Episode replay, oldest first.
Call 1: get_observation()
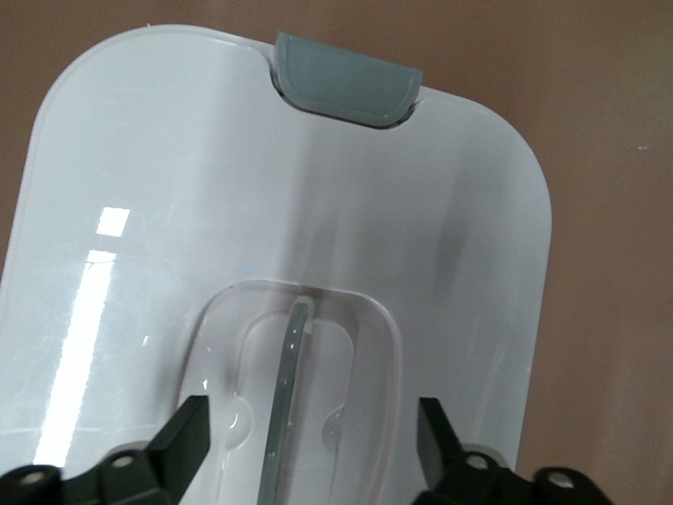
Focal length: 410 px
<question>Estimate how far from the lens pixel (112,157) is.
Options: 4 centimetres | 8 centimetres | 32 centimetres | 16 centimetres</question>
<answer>16 centimetres</answer>
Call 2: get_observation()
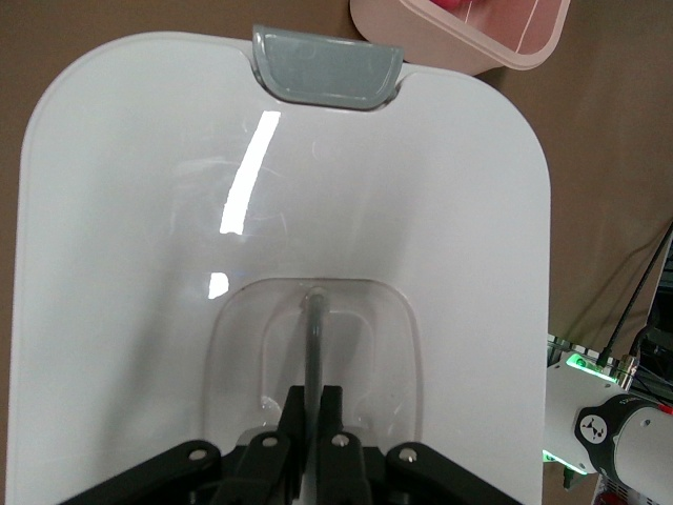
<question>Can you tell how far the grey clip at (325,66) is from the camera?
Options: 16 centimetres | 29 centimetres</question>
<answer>16 centimetres</answer>
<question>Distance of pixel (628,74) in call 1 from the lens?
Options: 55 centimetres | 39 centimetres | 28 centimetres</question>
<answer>39 centimetres</answer>
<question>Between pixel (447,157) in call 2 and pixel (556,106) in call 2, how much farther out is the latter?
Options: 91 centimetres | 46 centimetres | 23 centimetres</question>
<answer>46 centimetres</answer>
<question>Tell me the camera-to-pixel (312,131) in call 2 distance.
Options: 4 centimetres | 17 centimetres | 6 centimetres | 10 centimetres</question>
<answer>17 centimetres</answer>
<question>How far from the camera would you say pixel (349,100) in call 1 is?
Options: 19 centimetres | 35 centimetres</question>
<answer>19 centimetres</answer>
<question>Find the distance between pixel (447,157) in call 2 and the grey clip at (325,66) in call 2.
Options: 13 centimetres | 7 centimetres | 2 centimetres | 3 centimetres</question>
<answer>7 centimetres</answer>
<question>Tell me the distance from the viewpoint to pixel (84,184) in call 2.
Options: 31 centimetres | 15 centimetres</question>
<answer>15 centimetres</answer>
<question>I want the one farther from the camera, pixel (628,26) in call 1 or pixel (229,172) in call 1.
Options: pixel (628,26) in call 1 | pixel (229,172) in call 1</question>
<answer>pixel (628,26) in call 1</answer>
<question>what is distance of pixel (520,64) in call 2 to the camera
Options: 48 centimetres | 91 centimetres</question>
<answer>48 centimetres</answer>
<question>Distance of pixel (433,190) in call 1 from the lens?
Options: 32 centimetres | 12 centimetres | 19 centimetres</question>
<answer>19 centimetres</answer>
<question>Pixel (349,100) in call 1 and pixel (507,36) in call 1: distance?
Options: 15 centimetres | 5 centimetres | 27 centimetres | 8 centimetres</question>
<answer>27 centimetres</answer>
